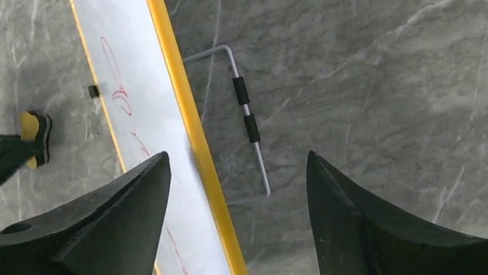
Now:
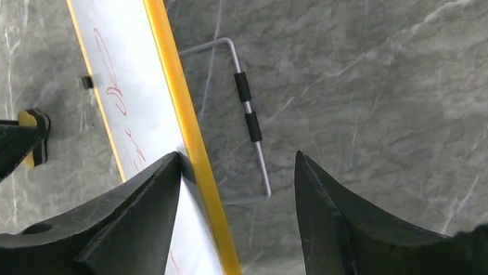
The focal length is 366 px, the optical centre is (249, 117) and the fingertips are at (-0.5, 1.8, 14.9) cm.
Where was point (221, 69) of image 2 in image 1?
[220, 74]
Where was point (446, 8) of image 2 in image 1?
[426, 11]
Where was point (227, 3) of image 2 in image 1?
[225, 12]
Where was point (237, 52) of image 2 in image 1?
[235, 58]
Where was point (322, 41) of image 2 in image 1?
[314, 45]
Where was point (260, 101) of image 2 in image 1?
[257, 104]
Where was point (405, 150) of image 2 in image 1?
[396, 145]
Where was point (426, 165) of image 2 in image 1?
[415, 158]
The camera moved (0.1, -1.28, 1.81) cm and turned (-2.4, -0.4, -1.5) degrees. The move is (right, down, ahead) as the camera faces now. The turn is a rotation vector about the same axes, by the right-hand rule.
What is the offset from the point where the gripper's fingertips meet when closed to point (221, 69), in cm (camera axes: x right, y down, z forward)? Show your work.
Match in image 1: (220, 74)
Lens distortion: small
Corrected for the turn = (220, 74) rotated by (2.4, 0.4, 1.5) degrees = (224, 58)
Disparity in y = 58 − 69 = -11 px
Pixels from centre = 58 − 117 = -59 px
Depth = (focal length × move down − pixels from centre × move ahead) ÷ disparity = (366 × (-1.28) − (-59) × 1.81) ÷ (-11) = (-468.48 − (-106.79)) ÷ (-11) = -361.69 ÷ (-11) = 32.9 cm
Right of the camera = (x − centre x) × depth ÷ focal length = (221 − 249) × 32.9 ÷ 366 = -2.5 cm
Down from the camera = (y − centre y) × depth ÷ focal length = (69 − 117) × 32.9 ÷ 366 = -4.3 cm
Offset = (right, down, depth) − fingertips = (-2.5, -4.3, 32.9) − (-0.5, 1.8, 14.9) = (-2.0, -6.1, 18.0) cm
Between the fingers? no
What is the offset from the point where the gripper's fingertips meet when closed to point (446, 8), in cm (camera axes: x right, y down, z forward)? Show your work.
Match in image 1: (426, 11)
Lens distortion: small
Corrected for the turn = (426, 11) rotated by (2.4, 0.4, 1.5) degrees = (434, -1)
Disparity in x = 434 − 446 = -12 px
Pixels from centre = 434 − 249 = 185 px
Depth = (focal length × move right − pixels from centre × move ahead) ÷ disparity = (366 × 0.1 − 185 × 1.81) ÷ (-12) = (36.6 − 334.85) ÷ (-12) = -298.25 ÷ (-12) = 24.9 cm
Right of the camera ≈ 13.6 cm
Down from the camera ≈ -7.4 cm
Offset = (right, down, depth) − fingertips = (13.6, -7.4, 24.9) − (-0.5, 1.8, 14.9) = (14.1, -9.2, 10.0) cm
Between the fingers? no
